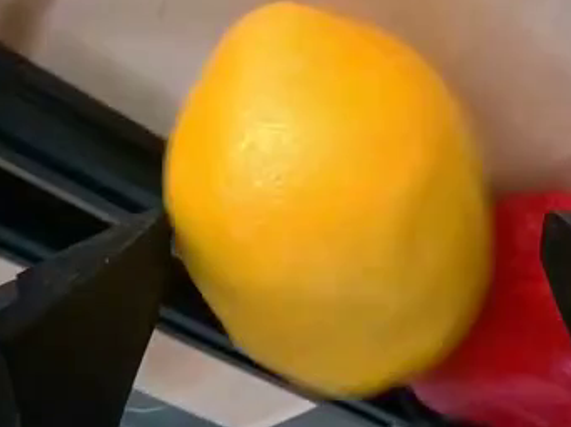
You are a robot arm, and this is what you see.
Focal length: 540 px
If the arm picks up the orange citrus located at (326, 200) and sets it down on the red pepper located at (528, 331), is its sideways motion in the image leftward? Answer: No.
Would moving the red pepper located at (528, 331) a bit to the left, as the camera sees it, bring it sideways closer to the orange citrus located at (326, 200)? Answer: Yes.
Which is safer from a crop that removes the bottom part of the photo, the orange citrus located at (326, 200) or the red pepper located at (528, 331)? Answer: The orange citrus.
